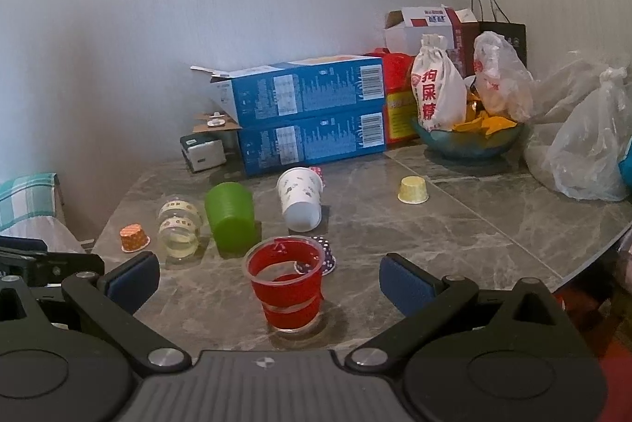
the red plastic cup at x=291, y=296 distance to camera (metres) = 0.275
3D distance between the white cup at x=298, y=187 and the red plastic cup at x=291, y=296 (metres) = 0.212
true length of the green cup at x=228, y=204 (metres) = 0.096
